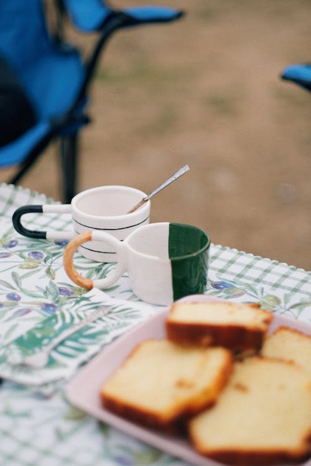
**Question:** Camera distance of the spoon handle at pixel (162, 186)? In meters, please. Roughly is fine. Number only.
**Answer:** 0.92

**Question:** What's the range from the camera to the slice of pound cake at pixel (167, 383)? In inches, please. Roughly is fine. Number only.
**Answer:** 27

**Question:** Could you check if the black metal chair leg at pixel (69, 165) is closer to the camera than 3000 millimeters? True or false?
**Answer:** true

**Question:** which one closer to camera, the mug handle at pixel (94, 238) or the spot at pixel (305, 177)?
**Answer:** mug handle at pixel (94, 238)

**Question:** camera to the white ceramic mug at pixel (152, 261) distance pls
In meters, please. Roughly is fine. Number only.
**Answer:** 0.81

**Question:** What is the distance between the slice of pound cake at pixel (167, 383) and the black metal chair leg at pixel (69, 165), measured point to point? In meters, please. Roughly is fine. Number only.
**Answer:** 1.07

